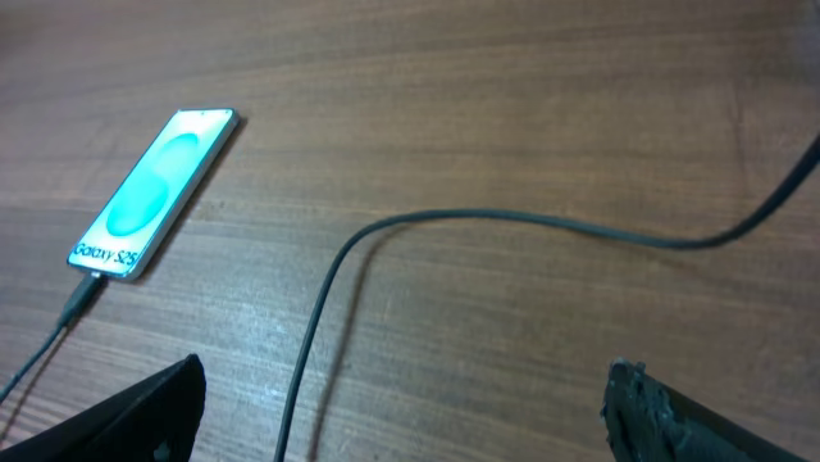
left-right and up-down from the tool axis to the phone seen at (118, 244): 188 mm to the left, 49 mm down
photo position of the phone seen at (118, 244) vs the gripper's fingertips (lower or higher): higher
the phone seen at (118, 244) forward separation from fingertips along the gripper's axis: 167 mm
